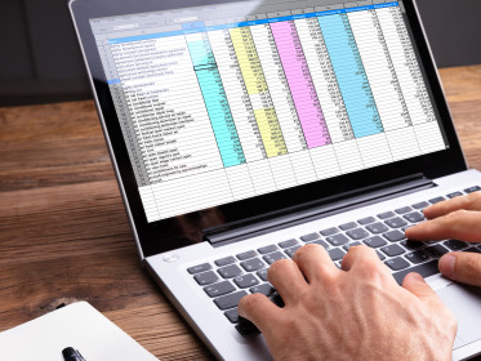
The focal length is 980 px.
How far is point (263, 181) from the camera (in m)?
0.852
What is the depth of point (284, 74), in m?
0.880
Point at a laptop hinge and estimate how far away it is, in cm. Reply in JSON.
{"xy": [315, 210], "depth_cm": 86.7}
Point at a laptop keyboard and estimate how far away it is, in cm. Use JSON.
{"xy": [337, 246], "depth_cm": 80.8}
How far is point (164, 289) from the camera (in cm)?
77.8
